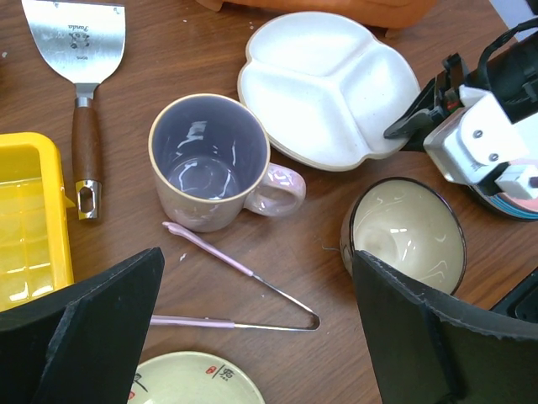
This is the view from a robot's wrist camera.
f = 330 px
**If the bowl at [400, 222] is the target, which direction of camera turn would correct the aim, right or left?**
right

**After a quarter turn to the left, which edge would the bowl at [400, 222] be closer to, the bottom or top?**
top

